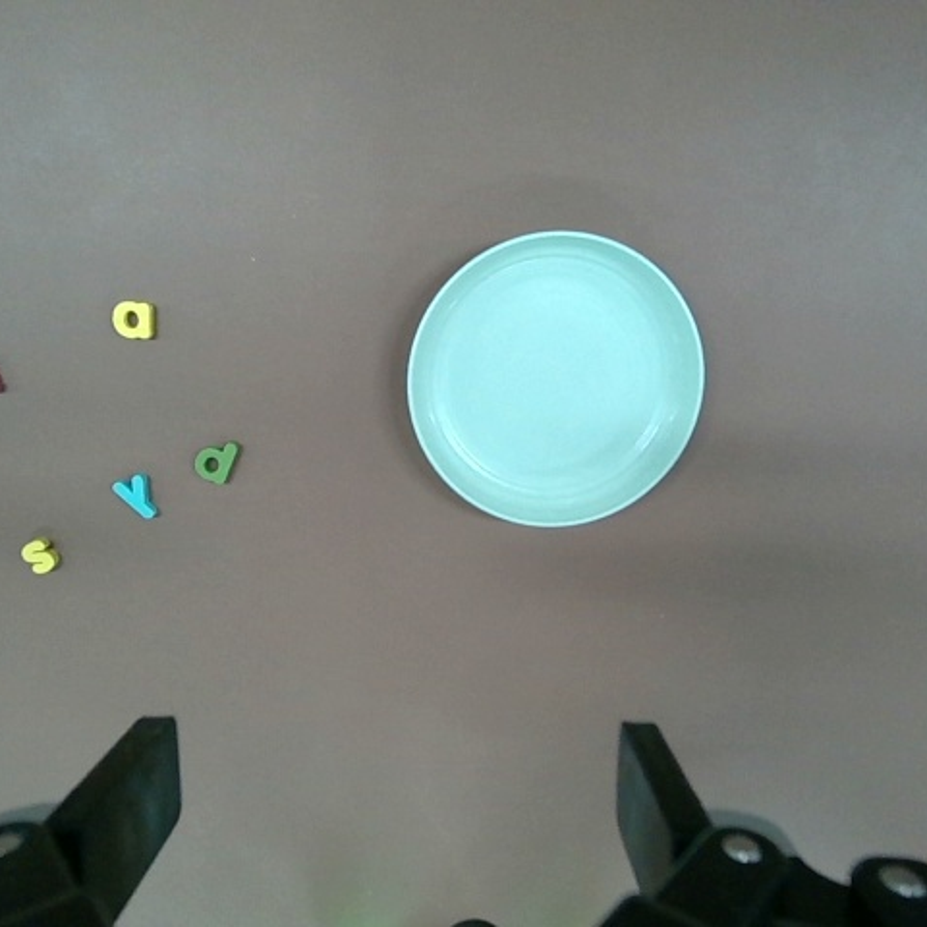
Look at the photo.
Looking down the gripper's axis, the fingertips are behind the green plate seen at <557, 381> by 367 mm.
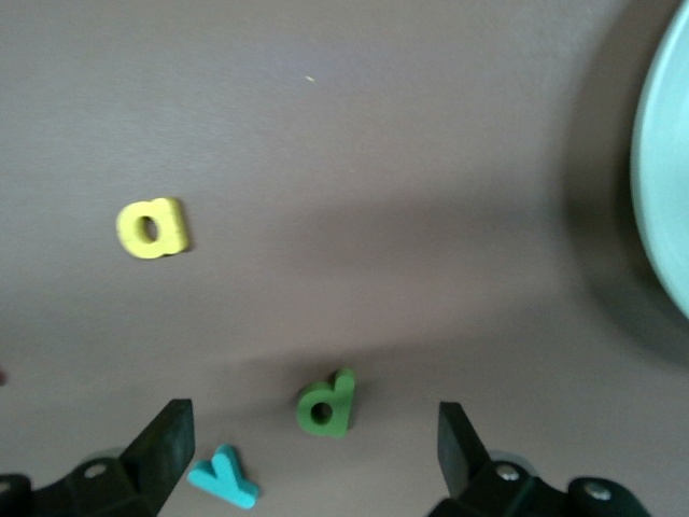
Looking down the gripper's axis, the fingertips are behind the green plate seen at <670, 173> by 10 mm.
